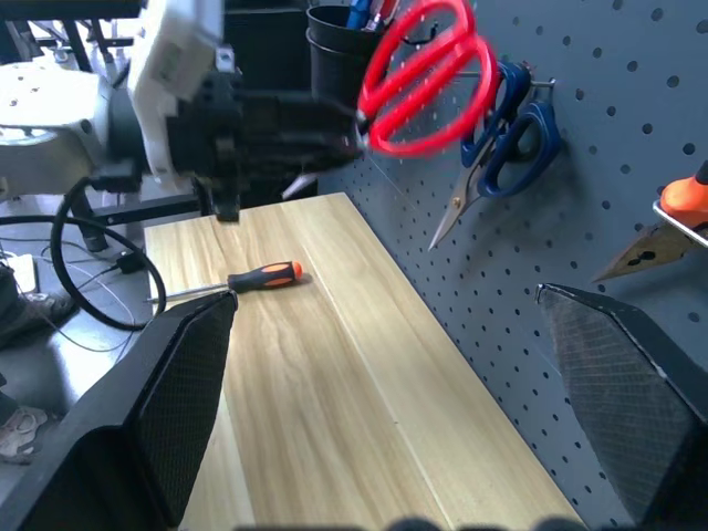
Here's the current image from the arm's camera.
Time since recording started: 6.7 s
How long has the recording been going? The recording has been going for 6.7 seconds.
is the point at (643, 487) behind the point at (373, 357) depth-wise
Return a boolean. false
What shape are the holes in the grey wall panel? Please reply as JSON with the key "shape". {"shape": "round"}
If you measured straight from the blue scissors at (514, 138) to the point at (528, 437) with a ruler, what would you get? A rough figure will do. Somewhere around 0.25 meters.
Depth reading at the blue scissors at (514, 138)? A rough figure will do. The camera is 0.28 meters from the blue scissors at (514, 138).
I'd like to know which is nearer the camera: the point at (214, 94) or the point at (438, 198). Going with the point at (214, 94).
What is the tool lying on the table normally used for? It is a screwdriver, normally used for turning screws.
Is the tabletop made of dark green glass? No, it's light wood.
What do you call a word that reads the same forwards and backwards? A word that reads the same in both directions is called a palindrome.
